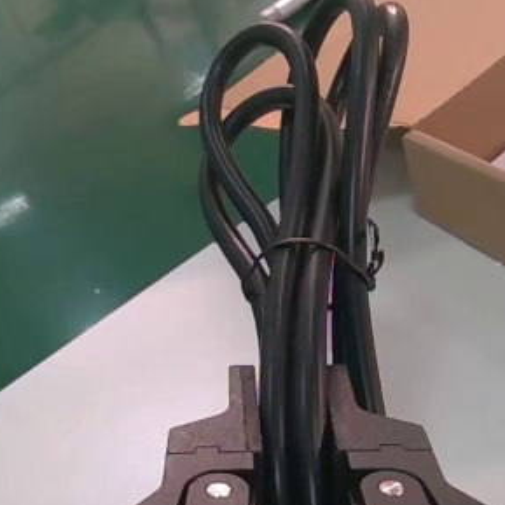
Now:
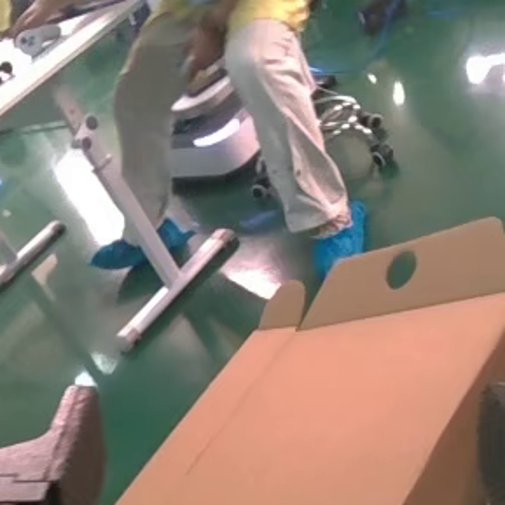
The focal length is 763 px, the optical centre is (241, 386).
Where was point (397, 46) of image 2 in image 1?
out of view
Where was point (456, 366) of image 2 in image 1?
out of view
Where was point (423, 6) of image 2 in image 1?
out of view
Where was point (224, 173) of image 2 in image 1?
out of view
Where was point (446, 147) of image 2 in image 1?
out of view
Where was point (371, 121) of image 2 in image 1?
out of view
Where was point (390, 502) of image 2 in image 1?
out of view
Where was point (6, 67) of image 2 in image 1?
out of view
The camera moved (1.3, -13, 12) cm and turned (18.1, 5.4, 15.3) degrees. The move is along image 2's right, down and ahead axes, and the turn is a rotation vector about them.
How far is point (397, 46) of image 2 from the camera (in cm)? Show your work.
Same point in image 1: out of view, so can't triangulate
Depth by eye ≈ 289.5 cm
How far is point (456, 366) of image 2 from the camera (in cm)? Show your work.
Same point in image 1: out of view, so can't triangulate
Depth by eye ≈ 34.9 cm
